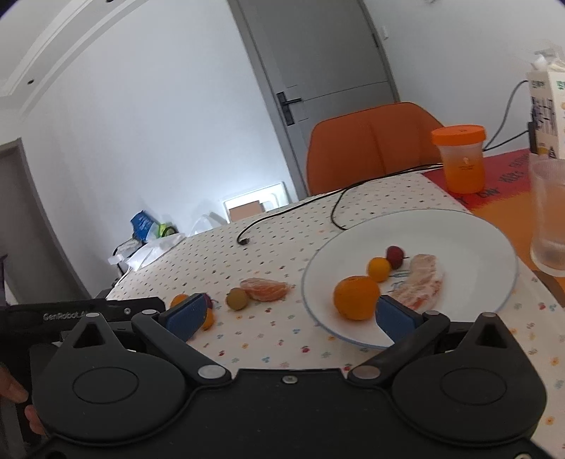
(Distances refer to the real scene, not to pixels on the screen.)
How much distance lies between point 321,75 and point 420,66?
0.674 metres

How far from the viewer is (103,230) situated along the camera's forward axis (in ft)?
6.756

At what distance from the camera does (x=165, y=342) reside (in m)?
0.067

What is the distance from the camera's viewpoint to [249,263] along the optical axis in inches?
16.15

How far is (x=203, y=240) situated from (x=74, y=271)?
2.622m

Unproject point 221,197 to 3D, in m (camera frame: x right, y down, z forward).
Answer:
(-0.505, -0.266, 1.903)

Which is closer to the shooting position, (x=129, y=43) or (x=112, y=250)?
(x=129, y=43)

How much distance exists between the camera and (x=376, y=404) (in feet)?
0.147

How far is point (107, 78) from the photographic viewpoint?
4.903 ft

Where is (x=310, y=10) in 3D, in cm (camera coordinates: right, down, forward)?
(13.6, -150.2, 130.3)

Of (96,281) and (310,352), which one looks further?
(96,281)

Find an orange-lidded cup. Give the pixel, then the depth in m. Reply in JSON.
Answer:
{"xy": [461, 159], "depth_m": 0.352}

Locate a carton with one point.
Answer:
(545,105)

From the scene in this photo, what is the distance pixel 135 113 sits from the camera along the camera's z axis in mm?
1637

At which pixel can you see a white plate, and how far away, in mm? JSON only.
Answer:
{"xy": [459, 226], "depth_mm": 251}

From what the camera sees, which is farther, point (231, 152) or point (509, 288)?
point (231, 152)

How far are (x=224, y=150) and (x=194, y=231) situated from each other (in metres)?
0.604

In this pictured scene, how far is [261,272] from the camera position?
1.217ft

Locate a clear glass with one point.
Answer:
[549,211]

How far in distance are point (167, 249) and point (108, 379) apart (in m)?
0.616

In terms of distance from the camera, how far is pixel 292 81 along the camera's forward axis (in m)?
1.531

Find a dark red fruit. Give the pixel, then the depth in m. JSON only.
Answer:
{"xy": [395, 255], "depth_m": 0.261}
